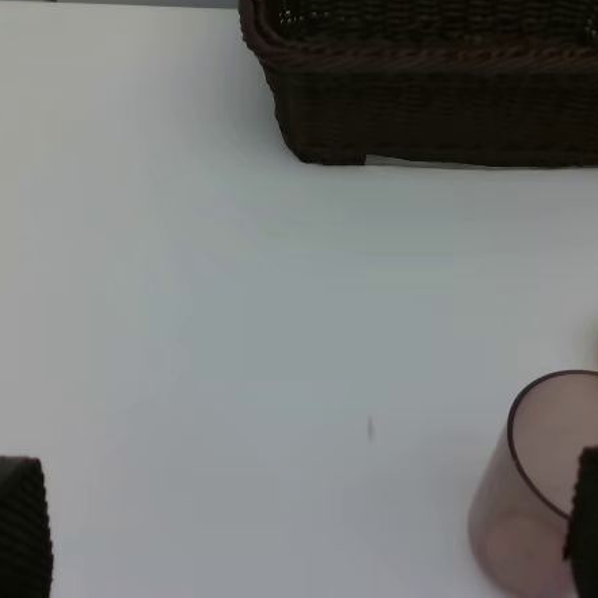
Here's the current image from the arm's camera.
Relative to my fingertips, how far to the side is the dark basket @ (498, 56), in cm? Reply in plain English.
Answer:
In the left-right direction, the dark basket is displaced from the claw by 11.9 cm to the right.
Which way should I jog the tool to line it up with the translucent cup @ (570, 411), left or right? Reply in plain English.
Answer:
To reach the translucent cup, the hand has to go right.
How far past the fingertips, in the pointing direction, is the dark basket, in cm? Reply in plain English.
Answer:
Projected onto the approach axis, the distance from the fingertips to the dark basket comes to 37.9 cm.
